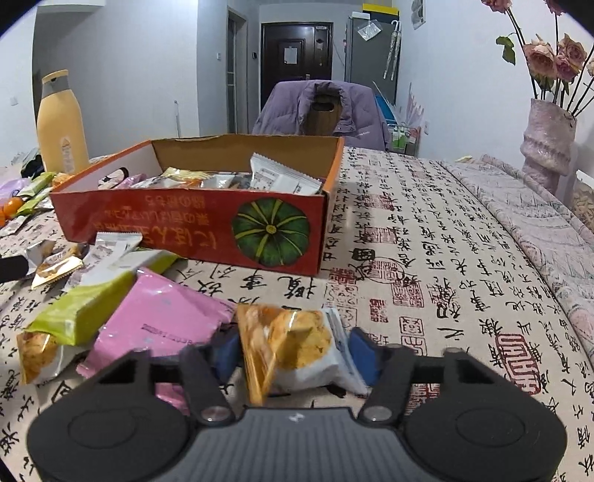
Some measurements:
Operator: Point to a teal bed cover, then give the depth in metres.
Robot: This photo doesn't show any teal bed cover.
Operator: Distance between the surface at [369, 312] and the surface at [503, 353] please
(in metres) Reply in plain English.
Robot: 0.110 metres
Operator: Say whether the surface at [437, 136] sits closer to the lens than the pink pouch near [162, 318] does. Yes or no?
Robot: no
